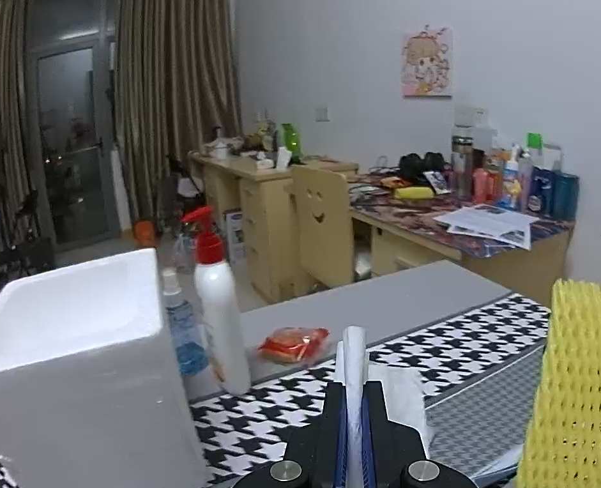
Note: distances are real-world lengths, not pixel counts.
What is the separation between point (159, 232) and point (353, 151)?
83.70 inches

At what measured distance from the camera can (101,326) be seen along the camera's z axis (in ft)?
1.20

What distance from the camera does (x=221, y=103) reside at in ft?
11.97

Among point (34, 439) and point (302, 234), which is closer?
point (34, 439)

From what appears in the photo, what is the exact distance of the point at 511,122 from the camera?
119.4 cm

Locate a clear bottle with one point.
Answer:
(180,320)

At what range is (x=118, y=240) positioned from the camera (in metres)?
3.57

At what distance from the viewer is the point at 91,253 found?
10.692 ft

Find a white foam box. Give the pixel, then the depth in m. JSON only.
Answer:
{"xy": [75, 377], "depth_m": 0.214}

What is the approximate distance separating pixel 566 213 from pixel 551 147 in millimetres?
228

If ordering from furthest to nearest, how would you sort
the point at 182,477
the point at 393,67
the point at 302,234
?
the point at 393,67, the point at 302,234, the point at 182,477

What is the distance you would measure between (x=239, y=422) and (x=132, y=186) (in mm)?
3521

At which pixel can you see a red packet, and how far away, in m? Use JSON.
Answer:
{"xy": [295, 343], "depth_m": 0.455}

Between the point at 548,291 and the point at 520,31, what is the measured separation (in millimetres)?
903

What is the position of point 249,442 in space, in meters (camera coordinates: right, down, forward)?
(-0.053, 0.185, 0.338)

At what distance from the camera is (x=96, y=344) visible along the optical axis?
219mm

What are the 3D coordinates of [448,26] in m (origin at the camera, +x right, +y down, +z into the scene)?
(0.558, -0.902, 1.338)

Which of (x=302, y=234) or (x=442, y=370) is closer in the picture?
(x=442, y=370)

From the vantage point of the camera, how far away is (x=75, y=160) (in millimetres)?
3327

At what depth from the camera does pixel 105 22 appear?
305.7 centimetres
